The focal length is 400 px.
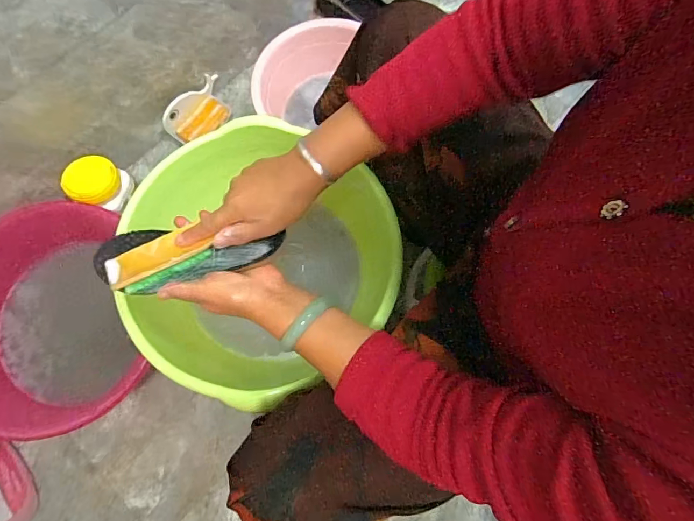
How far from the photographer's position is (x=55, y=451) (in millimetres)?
735

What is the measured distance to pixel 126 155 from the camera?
0.891m

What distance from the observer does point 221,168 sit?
1.923 feet

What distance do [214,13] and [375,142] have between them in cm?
61.4

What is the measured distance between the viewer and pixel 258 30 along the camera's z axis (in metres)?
0.876

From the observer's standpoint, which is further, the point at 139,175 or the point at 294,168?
the point at 139,175

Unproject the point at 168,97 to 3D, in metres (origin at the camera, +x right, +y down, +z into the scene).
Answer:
(-0.364, -0.333, 0.826)

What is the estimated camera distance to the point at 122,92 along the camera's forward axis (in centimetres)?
74.5

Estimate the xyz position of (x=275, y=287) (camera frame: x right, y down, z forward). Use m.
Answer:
(-0.068, 0.025, 0.386)

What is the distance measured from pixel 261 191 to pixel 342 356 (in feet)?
0.562

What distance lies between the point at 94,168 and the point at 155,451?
0.514m

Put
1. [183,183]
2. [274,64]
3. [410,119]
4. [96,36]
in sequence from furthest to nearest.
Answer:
[274,64], [96,36], [183,183], [410,119]

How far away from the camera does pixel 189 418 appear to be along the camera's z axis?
29.27 inches

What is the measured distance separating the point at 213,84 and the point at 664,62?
2.753 feet

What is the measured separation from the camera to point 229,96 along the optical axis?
92.5 centimetres

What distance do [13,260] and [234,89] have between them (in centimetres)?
56.1

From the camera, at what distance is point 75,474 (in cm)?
72.7

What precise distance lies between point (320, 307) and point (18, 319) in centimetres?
68.7

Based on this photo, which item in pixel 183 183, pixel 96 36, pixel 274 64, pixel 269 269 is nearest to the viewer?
pixel 269 269

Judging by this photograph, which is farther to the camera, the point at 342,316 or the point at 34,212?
the point at 34,212

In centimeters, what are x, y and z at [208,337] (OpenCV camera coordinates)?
(-20.0, 11.1, 58.4)

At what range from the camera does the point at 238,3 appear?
0.799 metres

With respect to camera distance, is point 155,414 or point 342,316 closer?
point 342,316
